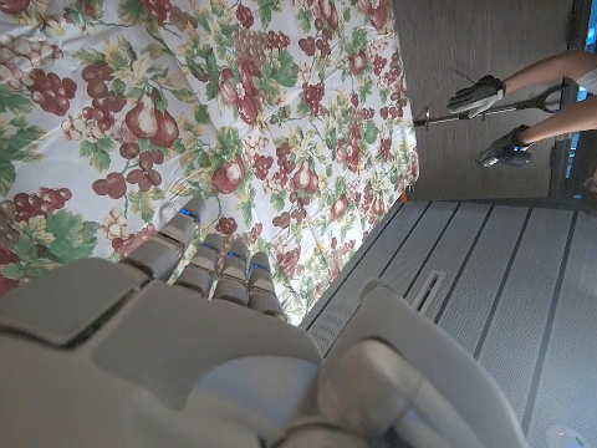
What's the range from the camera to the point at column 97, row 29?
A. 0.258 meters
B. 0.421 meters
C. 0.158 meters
B
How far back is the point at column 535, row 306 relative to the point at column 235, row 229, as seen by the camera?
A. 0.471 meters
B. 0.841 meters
B
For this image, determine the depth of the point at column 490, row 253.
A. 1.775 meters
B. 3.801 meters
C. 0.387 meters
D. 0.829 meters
A
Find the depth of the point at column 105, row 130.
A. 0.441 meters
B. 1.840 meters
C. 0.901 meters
A
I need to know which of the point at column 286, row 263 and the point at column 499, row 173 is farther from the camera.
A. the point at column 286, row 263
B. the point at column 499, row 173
B
